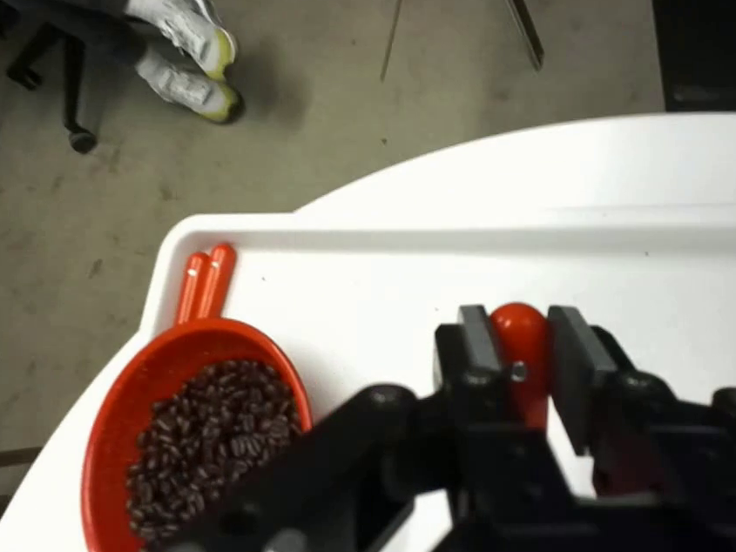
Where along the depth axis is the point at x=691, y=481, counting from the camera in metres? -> 0.09 meters.
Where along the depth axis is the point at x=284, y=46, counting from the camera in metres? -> 1.64 meters.
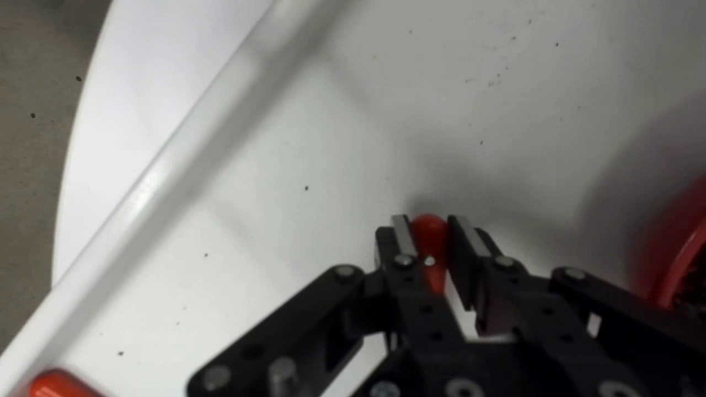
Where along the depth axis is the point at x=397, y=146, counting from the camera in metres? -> 0.17 meters.
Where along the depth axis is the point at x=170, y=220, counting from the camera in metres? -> 0.18 meters.
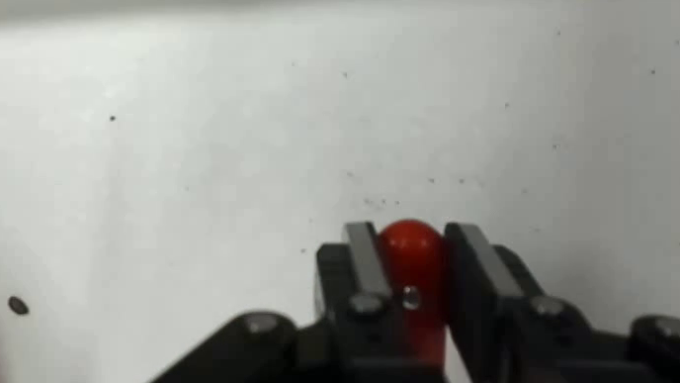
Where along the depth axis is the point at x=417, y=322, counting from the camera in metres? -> 0.16 meters.
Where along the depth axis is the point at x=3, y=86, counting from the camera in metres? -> 0.24 meters.
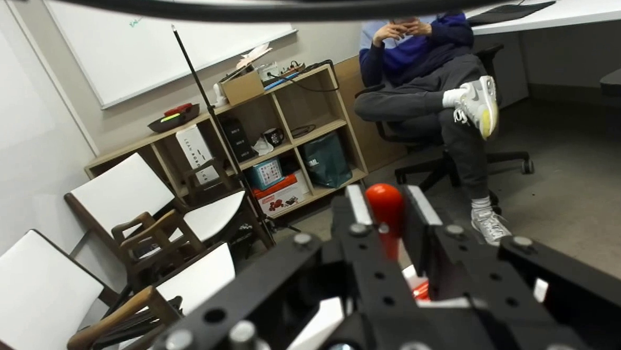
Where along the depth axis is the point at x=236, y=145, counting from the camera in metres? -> 2.12 meters.
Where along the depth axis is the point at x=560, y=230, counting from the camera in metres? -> 1.56 meters.
